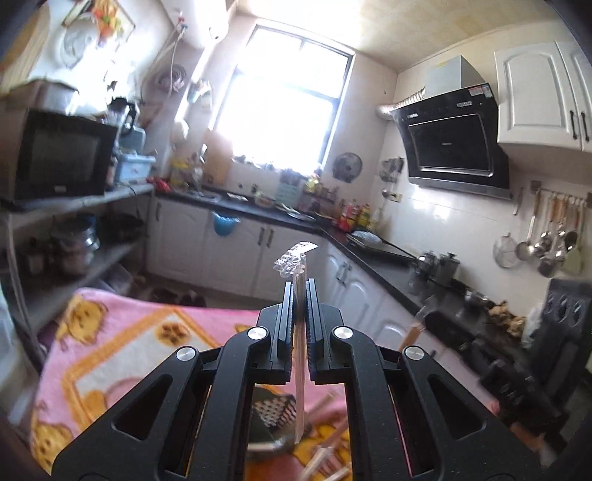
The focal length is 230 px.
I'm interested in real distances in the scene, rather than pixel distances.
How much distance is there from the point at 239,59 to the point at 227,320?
7.479 feet

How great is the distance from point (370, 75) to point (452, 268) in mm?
2143

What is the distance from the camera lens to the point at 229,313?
662 mm

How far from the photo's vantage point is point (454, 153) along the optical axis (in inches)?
40.87

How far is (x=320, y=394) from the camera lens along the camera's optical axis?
0.441m

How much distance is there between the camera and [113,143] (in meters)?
0.547

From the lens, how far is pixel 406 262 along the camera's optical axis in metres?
1.303

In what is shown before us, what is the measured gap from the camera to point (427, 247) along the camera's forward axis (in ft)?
4.438

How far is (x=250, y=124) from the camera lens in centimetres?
195.2

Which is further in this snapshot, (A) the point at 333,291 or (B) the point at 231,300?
(B) the point at 231,300

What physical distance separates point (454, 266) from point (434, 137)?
31.43 inches

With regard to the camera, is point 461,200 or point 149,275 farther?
point 149,275

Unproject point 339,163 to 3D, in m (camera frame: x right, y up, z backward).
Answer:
(0.412, 0.692, -2.067)

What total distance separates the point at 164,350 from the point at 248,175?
5.821ft

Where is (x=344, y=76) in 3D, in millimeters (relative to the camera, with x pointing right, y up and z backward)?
(529, 1739, -2001)

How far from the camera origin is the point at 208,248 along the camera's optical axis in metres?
1.513

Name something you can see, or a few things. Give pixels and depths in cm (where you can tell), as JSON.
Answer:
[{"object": "mesh utensil holder", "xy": [276, 411]}, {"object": "pink blanket", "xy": [122, 333], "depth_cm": 39.8}]

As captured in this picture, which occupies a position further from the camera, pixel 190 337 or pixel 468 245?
pixel 468 245
